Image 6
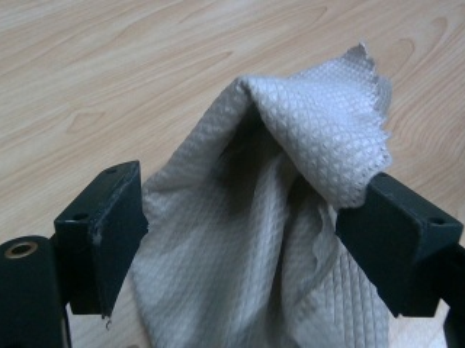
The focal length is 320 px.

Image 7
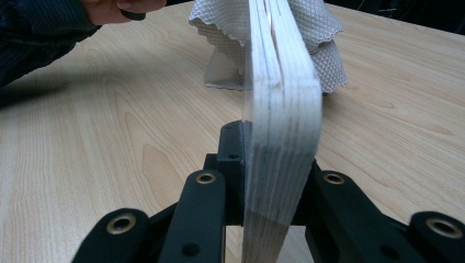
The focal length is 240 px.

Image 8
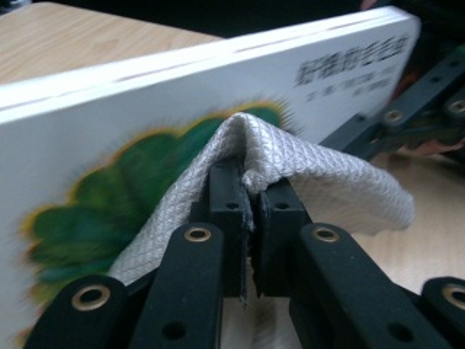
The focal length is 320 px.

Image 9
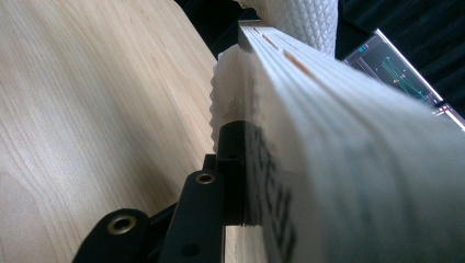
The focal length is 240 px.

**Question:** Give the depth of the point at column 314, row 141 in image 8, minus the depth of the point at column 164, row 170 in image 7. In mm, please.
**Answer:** -69 millimetres

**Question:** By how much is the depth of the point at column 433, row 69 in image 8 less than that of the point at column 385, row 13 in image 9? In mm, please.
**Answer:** 1532 millimetres

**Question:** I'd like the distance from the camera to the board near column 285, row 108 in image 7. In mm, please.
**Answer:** around 48 millimetres

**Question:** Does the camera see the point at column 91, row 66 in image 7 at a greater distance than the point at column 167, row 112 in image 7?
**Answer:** yes

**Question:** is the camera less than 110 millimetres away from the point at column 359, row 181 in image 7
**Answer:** no

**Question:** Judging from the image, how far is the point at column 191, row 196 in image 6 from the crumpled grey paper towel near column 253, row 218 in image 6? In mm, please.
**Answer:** around 30 millimetres

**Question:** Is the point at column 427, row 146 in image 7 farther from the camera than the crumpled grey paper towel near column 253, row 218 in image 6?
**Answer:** yes

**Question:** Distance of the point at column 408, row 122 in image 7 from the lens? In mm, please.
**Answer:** around 218 millimetres

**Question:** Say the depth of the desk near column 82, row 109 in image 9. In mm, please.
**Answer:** around 228 millimetres

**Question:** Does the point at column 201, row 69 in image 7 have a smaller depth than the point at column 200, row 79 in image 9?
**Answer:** yes

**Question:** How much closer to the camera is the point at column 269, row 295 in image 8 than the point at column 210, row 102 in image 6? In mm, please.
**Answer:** 97 millimetres

